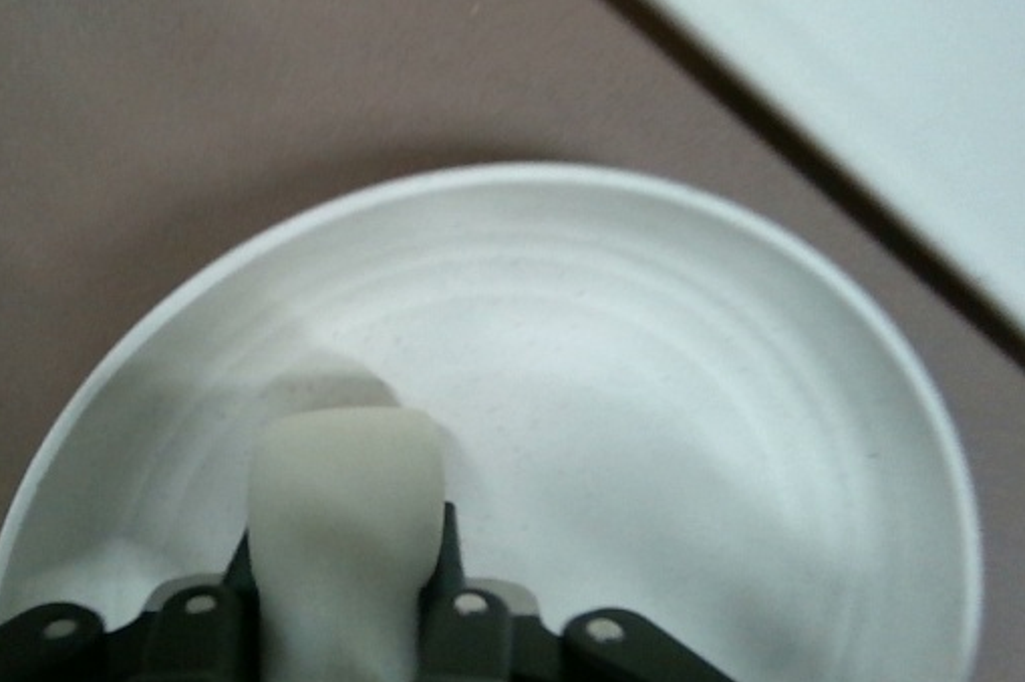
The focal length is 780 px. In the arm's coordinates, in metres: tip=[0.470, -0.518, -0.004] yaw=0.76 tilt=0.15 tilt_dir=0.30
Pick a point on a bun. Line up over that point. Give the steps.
Bun: pixel (347, 516)
Going straight down, the gripper lands at: (354, 577)
Offset right in the picture ≈ -0.004 m
Offset up in the picture ≈ 0.030 m
Picture right, in the arm's axes = (cos(yaw), sin(yaw)) = (cos(0.76), sin(0.76)) = (0.725, 0.689)
Picture up, in the arm's axes = (-sin(yaw), cos(yaw)) = (-0.689, 0.725)
Move = offset right × picture right + offset up × picture up = -0.004 × (0.725, 0.689) + 0.030 × (-0.689, 0.725) = (-0.024, 0.019) m
Target = tip + move = (0.470, -0.518) + (-0.024, 0.019) = (0.446, -0.499) m
Length of the move = √((-0.024)² + 0.019²) = 0.031 m
Lined up already (within 0.02 m)? 0.031 ≥ 0.02, so no
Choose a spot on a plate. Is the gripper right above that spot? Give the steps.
Plate: pixel (659, 377)
Going straight down, the gripper lands at: (354, 577)
Offset right in the picture ≈ 0.065 m
Offset up in the picture ≈ 0.041 m
Picture right, in the arm's axes = (cos(yaw), sin(yaw)) = (cos(0.76), sin(0.76)) = (0.725, 0.689)
Picture up, in the arm's axes = (-sin(yaw), cos(yaw)) = (-0.689, 0.725)
Move = offset right × picture right + offset up × picture up = 0.065 × (0.725, 0.689) + 0.041 × (-0.689, 0.725) = (0.019, 0.075) m
Target = tip + move = (0.470, -0.518) + (0.019, 0.075) = (0.489, -0.443) m
Length of the move = √(0.019² + 0.075²) = 0.077 m
Lined up (within 0.02 m)? 0.077 ≥ 0.02, so no
